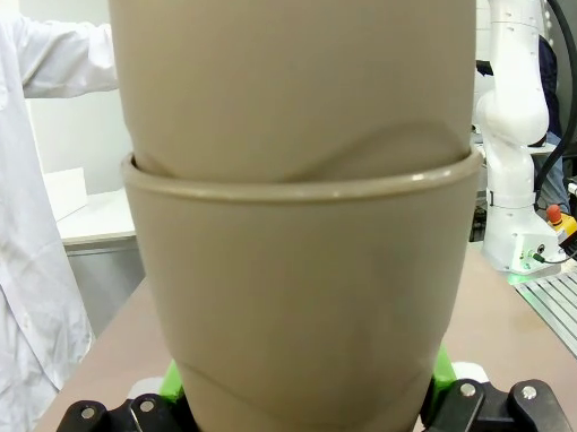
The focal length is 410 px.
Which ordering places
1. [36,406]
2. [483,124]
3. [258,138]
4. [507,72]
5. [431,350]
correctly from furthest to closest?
[483,124]
[507,72]
[36,406]
[431,350]
[258,138]

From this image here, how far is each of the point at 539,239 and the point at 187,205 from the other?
952mm

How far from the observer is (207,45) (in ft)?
0.17

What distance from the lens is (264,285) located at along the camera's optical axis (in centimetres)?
6.3

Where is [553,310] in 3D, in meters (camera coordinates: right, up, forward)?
(0.517, -0.183, 0.667)

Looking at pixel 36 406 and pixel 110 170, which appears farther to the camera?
pixel 110 170

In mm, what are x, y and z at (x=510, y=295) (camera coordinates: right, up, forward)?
(310, -110, 506)

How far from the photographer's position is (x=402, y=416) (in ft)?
0.29

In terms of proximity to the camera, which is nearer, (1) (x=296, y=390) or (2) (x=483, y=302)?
(1) (x=296, y=390)

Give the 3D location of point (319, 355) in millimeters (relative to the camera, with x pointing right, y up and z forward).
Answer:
(6, -24, 68)

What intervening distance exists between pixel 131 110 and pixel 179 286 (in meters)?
0.03

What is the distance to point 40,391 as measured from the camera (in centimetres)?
51.1

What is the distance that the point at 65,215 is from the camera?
1.33 metres

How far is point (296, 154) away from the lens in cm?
5.6

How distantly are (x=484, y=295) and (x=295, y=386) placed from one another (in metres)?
0.53

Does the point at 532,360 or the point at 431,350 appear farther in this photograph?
the point at 532,360

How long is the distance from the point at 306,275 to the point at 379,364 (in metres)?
0.03

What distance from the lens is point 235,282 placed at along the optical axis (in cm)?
6.3

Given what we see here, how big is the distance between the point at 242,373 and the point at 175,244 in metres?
0.03

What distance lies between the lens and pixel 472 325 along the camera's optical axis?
1.516 feet

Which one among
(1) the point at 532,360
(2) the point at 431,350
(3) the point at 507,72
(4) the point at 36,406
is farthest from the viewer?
(3) the point at 507,72

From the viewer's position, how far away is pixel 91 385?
42.2cm

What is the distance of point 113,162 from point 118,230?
1.54 m
